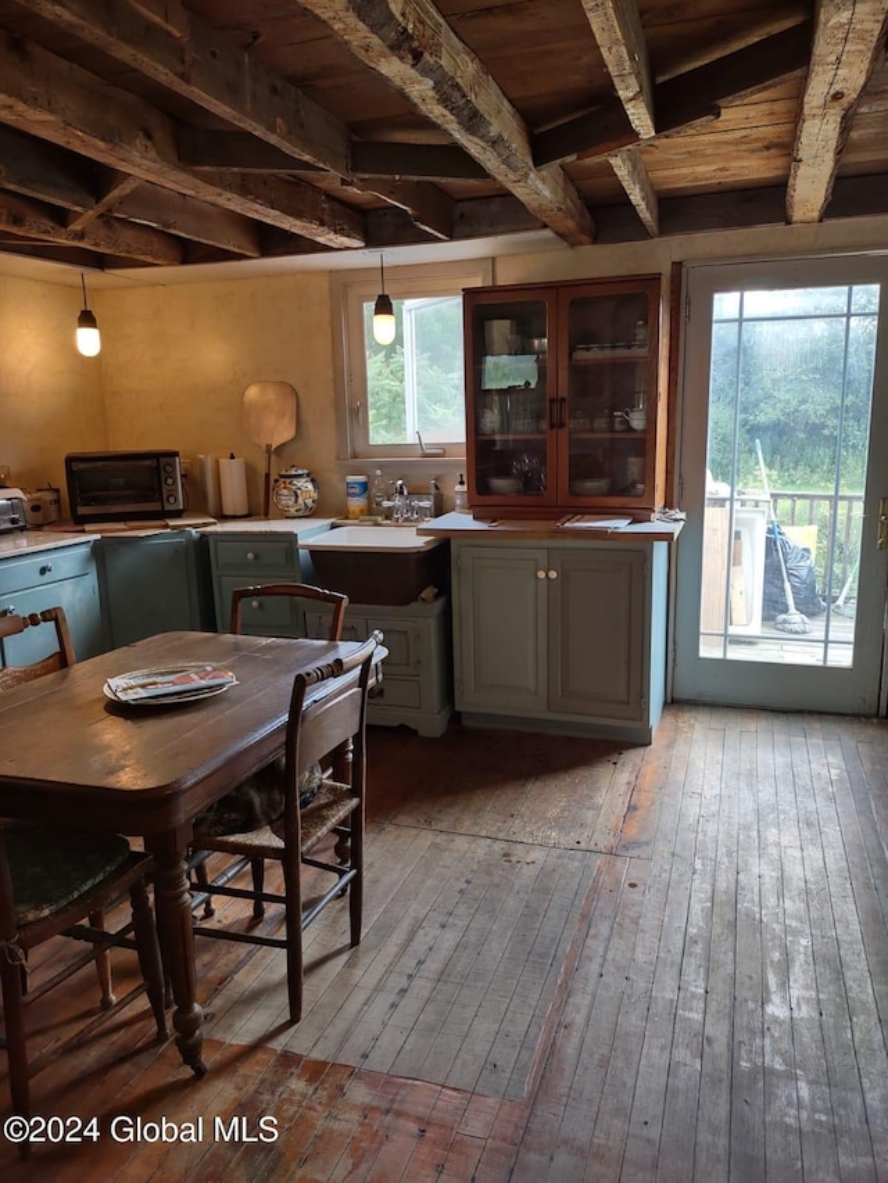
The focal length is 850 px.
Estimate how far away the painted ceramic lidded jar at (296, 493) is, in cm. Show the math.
Edges: (296, 467), (296, 518)
Physical size: about 26.0 cm
Apparent size = 518 - 467 = 51 px
Depth = focal length * physical size / apparent size = 850 * 26.0 / 51 = 433.3 cm
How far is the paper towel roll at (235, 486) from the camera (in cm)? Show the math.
Edges: (230, 455), (235, 518)
Physical size: about 33.0 cm
Apparent size = sqrt((235 - 230)^2 + (518 - 455)^2) = 63 px
Depth = focal length * physical size / apparent size = 850 * 33.0 / 63 = 445.2 cm
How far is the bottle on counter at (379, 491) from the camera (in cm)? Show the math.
Edges: (378, 469), (381, 518)
Physical size: about 25.4 cm
Apparent size = sqrt((381 - 378)^2 + (518 - 469)^2) = 49 px
Depth = focal length * physical size / apparent size = 850 * 25.4 / 49 = 440.6 cm
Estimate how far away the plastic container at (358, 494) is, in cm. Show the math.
Edges: (356, 475), (358, 518)
Physical size: about 22.2 cm
Apparent size = sqrt((358 - 356)^2 + (518 - 475)^2) = 43 px
Depth = focal length * physical size / apparent size = 850 * 22.2 / 43 = 438.8 cm
